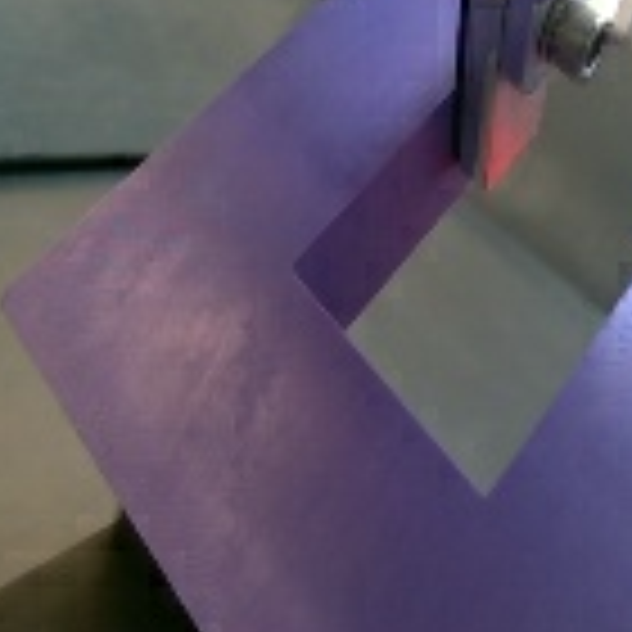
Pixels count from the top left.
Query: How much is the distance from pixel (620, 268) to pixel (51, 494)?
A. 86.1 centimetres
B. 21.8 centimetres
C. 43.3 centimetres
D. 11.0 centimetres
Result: C.
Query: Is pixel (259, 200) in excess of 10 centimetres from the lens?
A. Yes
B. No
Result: A.
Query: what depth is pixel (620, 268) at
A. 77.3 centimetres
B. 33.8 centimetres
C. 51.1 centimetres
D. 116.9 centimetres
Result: C.
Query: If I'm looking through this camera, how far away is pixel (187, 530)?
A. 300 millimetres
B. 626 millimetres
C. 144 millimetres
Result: C.
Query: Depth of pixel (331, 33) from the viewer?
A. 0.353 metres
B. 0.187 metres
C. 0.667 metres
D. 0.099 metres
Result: B.
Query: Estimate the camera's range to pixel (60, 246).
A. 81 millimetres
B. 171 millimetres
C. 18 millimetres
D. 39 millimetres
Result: B.
